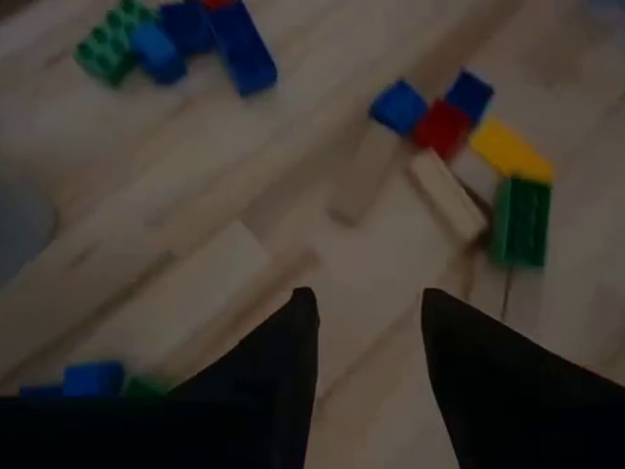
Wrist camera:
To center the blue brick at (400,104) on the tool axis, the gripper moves 39 mm to the right and 42 mm up.
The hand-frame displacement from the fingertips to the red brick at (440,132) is 68 mm to the right, 22 mm up and 228 mm forward.
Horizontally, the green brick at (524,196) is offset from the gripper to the right.
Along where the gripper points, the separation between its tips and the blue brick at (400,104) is 238 mm.
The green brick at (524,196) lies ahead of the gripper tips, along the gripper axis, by 194 mm.
